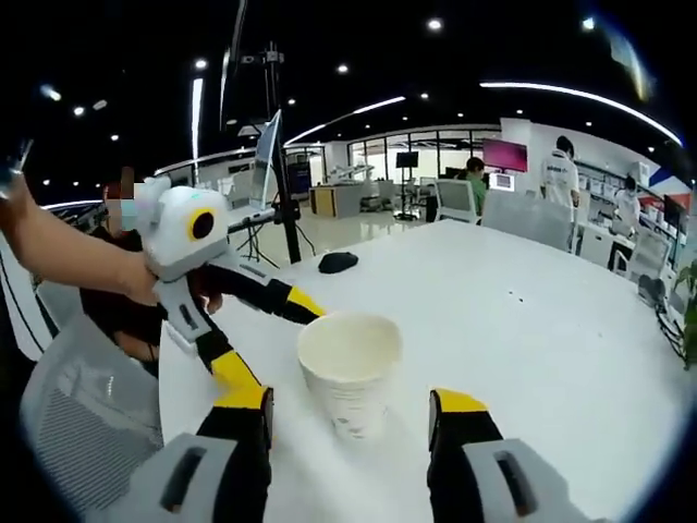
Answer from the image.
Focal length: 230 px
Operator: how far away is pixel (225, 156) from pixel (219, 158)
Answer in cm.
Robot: 18.7
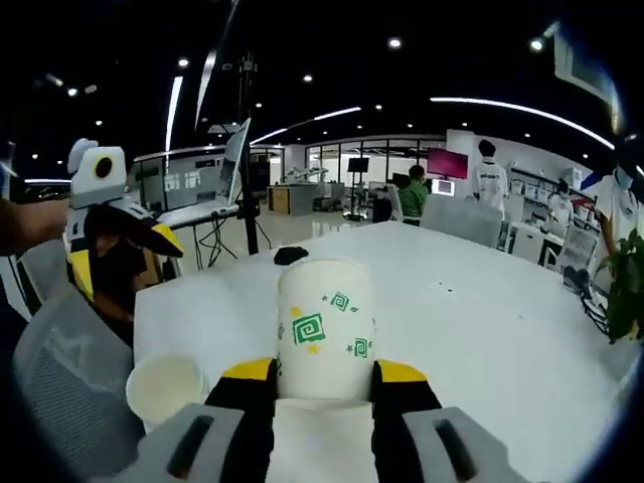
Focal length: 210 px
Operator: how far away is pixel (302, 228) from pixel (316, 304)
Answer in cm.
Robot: 379.9
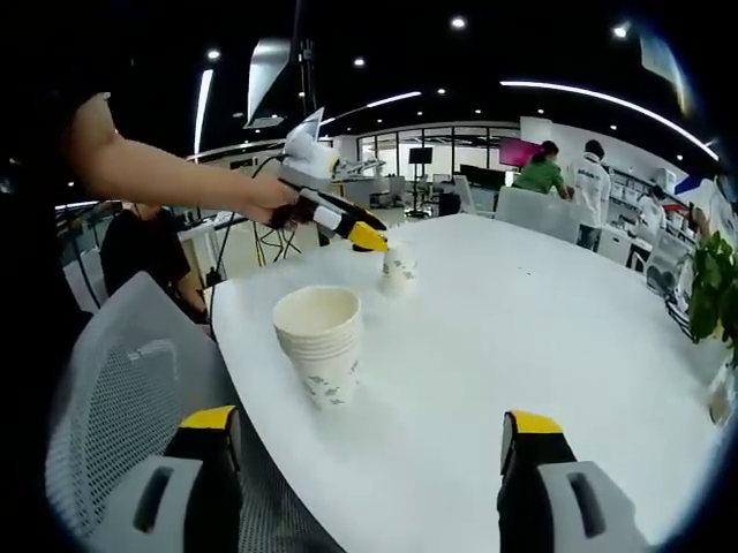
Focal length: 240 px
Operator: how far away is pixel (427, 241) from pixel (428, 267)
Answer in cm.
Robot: 20.9
